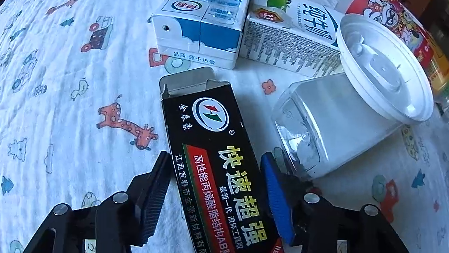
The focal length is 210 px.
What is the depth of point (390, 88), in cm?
11.0
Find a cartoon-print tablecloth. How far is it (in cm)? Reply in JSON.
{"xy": [53, 73], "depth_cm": 15.3}
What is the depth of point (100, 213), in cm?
6.3
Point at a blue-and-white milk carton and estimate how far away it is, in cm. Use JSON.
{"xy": [204, 18], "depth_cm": 13.6}
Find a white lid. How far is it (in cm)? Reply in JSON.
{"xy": [384, 73], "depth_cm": 11.4}
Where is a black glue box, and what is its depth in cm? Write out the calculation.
Location: (215, 156)
Endpoints: (178, 185), (257, 163)
Span in pixels = √((257 - 178)² + (185 - 163)²) = 82 px
Real span ≈ 4.2 cm
Distance = focal length · real span / span in pixels = 210 · 4.2 / 82 = 10.8 cm
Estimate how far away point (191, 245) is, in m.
0.102
